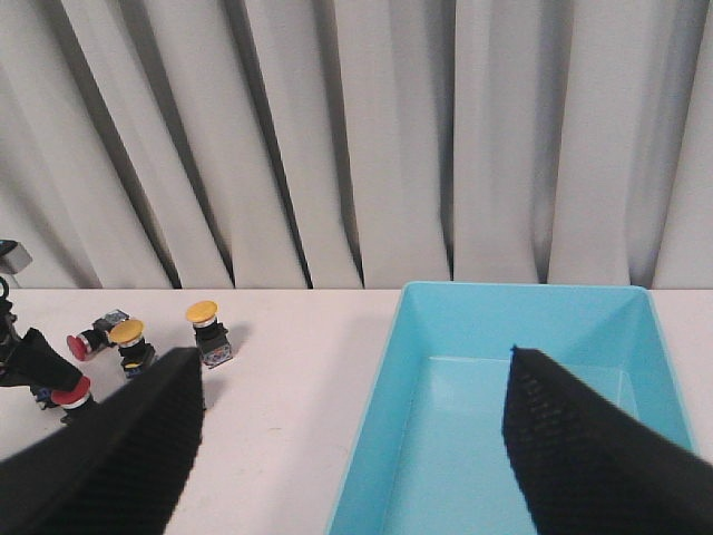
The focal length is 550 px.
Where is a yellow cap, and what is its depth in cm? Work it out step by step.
Location: (198, 312)
Endpoints: (188, 318), (215, 304)
Apparent size = √((215 − 188)² + (318 − 304)²) = 30 px
Actual size ≈ 3.6 cm
Distance from the camera = focal length × actual size ÷ apparent size = 550 × 3.6 ÷ 30 = 66.0 cm
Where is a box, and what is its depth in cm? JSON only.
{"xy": [429, 473], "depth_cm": 50.4}
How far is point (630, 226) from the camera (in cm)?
65.5
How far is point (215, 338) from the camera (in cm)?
68.2
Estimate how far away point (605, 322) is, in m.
0.56
